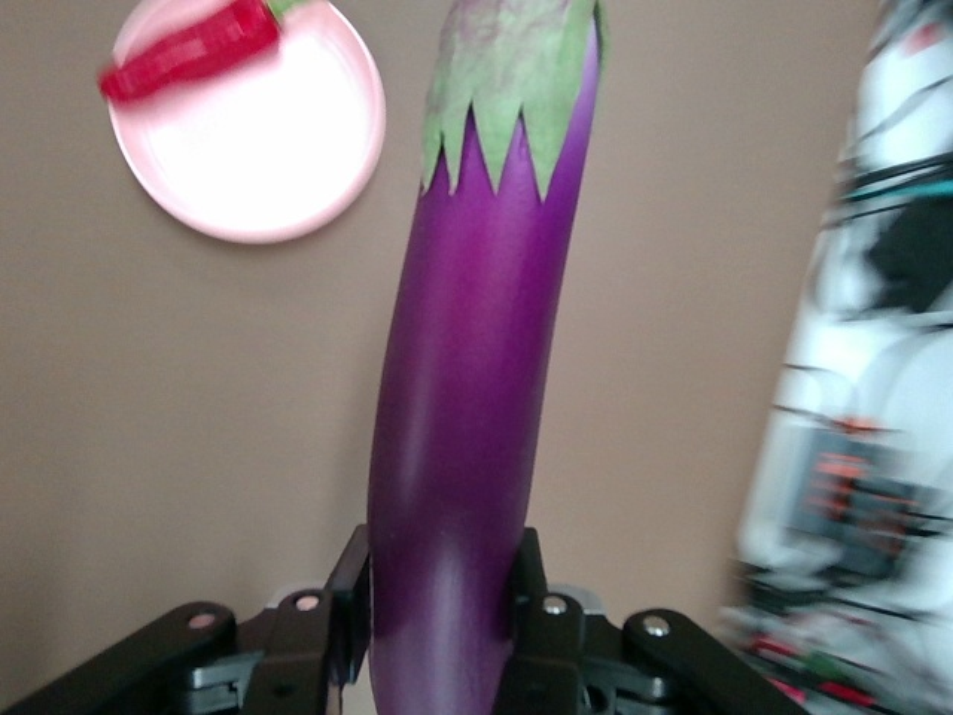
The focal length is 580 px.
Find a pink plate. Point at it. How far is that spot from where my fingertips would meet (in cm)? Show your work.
Where the fingertips would meet: at (444, 582), depth ≈ 16.4 cm
Pink plate: at (262, 172), depth ≈ 45.6 cm
Forward = object depth - fingertip depth = 45.6 - 16.4 = 29.2 cm
Right of the fingertips ≈ -16.3 cm
Down from the fingertips ≈ -21.5 cm
Distance = √(forward² + right² + down²) = √(29.2² + (-16.3)² + (-21.5)²) = 39.8 cm
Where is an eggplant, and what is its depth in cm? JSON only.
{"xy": [460, 386], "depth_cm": 11.8}
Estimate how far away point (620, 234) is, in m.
0.504
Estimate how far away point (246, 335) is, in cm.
46.6
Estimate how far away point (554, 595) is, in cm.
12.2
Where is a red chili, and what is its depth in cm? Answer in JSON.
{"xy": [188, 57], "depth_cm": 41.6}
